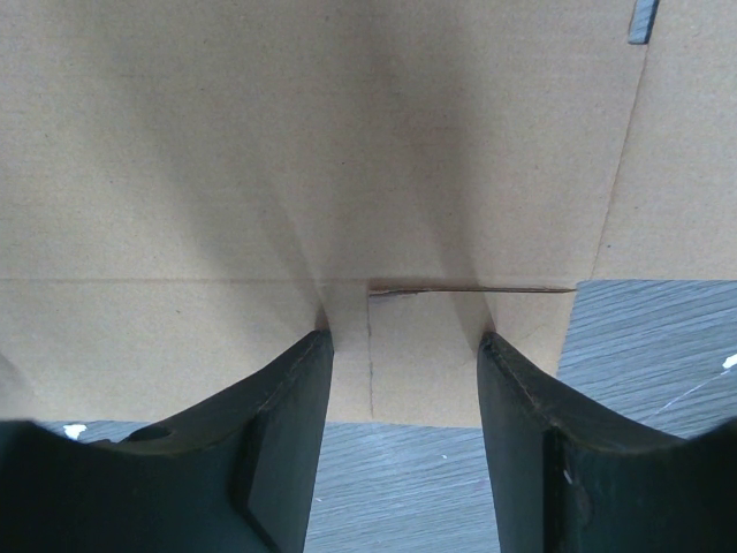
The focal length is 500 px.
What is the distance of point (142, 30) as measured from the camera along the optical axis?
103 mm

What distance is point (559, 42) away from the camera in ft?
0.32

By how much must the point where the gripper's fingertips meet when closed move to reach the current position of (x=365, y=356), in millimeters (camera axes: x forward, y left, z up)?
(1, 10, -4)

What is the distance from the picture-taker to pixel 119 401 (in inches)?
6.57

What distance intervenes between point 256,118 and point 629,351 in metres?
0.12

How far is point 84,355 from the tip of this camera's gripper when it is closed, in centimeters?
9.4

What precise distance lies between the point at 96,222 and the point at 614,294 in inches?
5.39

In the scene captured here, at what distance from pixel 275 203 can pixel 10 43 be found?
6.0 centimetres

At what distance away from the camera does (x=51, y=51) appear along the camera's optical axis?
10.6 cm

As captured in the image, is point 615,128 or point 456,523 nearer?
point 615,128

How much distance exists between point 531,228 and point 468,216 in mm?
17

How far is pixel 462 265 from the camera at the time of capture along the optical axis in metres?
0.13

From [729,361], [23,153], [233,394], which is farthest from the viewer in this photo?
[729,361]

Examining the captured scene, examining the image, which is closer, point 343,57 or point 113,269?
point 343,57

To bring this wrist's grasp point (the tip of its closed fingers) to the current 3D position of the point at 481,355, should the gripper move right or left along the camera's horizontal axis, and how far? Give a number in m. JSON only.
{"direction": "right", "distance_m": 0.022}

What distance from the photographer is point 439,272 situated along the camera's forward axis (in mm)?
132

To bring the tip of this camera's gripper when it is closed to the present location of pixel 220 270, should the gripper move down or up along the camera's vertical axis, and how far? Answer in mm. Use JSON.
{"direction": "up", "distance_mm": 22}

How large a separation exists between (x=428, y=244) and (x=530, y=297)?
1.31 inches

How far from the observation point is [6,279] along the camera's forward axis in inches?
5.52

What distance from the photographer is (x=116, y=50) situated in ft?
0.34

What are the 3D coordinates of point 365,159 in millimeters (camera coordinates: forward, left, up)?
(115, 0, 27)

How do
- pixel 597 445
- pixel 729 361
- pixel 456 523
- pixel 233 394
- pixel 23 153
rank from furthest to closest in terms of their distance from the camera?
pixel 456 523
pixel 729 361
pixel 23 153
pixel 233 394
pixel 597 445

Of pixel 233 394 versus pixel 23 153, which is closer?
pixel 233 394

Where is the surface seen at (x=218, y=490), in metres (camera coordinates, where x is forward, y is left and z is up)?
(0.063, 0.019, -0.027)

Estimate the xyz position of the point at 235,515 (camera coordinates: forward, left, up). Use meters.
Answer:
(0.070, 0.018, -0.033)

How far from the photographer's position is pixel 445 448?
176 mm

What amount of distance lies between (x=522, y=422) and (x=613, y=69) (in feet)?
0.25
